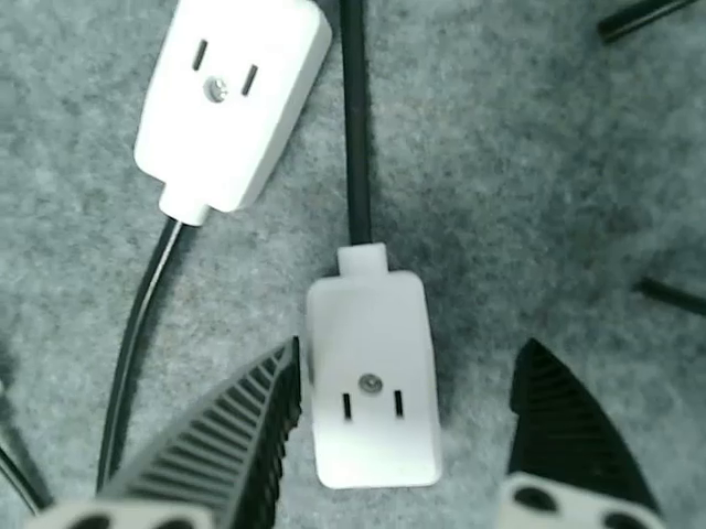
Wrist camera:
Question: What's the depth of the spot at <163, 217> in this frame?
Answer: 13.6 centimeters

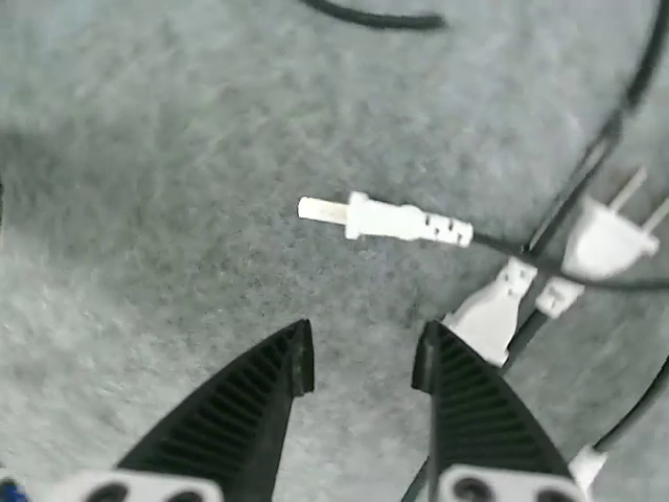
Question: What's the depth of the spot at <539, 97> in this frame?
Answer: 14.9 centimeters

